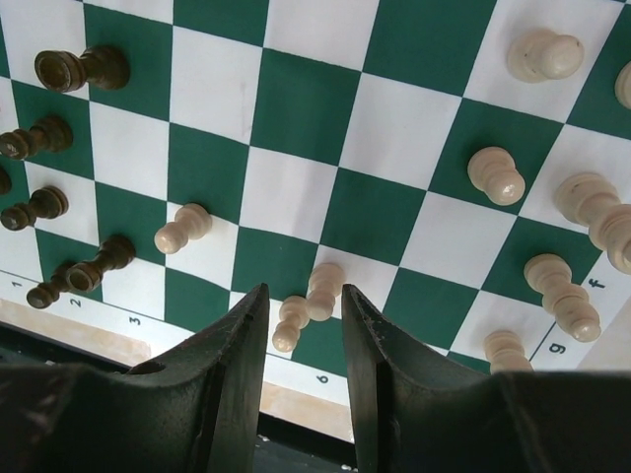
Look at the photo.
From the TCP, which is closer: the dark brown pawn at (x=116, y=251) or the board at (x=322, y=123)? the board
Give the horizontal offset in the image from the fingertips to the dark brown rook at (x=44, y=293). 13.0 cm to the left
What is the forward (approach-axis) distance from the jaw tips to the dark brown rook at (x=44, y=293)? around 2.1 cm
